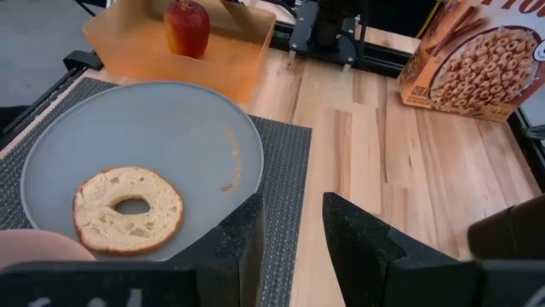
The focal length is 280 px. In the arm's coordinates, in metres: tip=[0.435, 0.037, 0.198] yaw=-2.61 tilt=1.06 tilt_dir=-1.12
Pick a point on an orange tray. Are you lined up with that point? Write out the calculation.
Orange tray: at (231, 60)
Where the gripper would land if lowered vertically: below the image
Error right in the image ≈ -0.059 m
Error up in the image ≈ 0.392 m
Image right, in the arm's axes = (cos(yaw), sin(yaw)) = (cos(-2.61), sin(-2.61)) = (-0.862, -0.507)
Image up, in the arm's axes = (-sin(yaw), cos(yaw)) = (0.507, -0.862)
Move = error right * image right + error up * image up = -0.059 * (-0.862, -0.507) + 0.392 * (0.507, -0.862) = (0.250, -0.308) m
Target = tip + move = (0.435, 0.037) + (0.250, -0.308) = (0.685, -0.271) m
Distance to move = sqrt(0.250^2 + (-0.308)^2) = 0.397 m
Lined up (within 0.02 m)? 0.397 >= 0.02, so no
